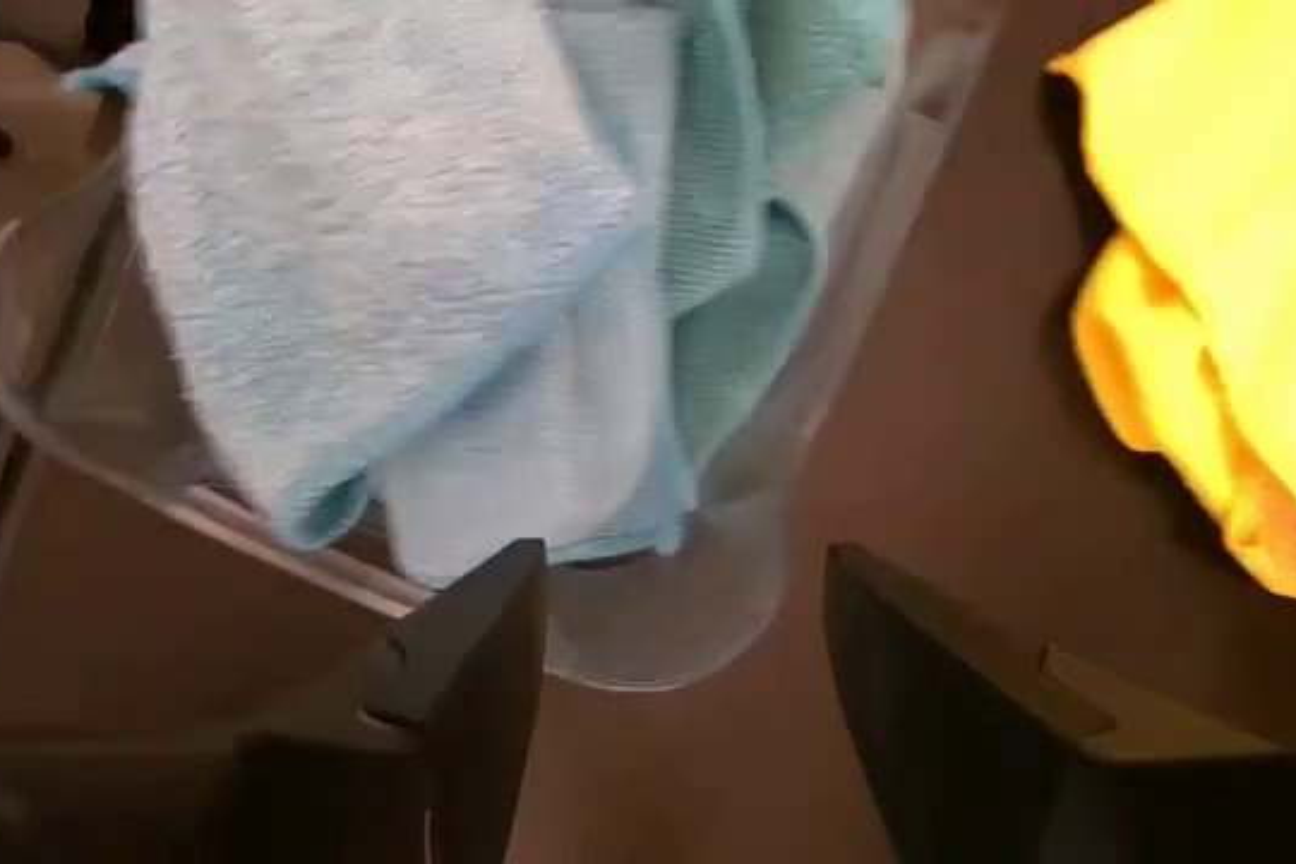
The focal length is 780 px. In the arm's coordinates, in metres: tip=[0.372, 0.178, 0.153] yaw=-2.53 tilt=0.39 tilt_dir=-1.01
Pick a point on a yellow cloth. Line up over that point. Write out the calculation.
Yellow cloth: at (1232, 85)
Going straight down, the gripper lands at: (644, 508)
Offset right in the image ≈ 0.198 m
Offset up in the image ≈ 0.145 m
Image right, in the arm's axes = (cos(yaw), sin(yaw)) = (cos(-2.53), sin(-2.53)) = (-0.819, -0.574)
Image up, in the arm's axes = (-sin(yaw), cos(yaw)) = (0.574, -0.819)
Move = offset right × image right + offset up × image up = 0.198 × (-0.819, -0.574) + 0.145 × (0.574, -0.819) = (-0.079, -0.232) m
New position = tip + move = (0.372, 0.178) + (-0.079, -0.232) = (0.293, -0.054) m
Distance to move = √((-0.079)² + (-0.232)²) = 0.245 m
Already lined up (within 0.02 m)? 0.245 ≥ 0.02, so no
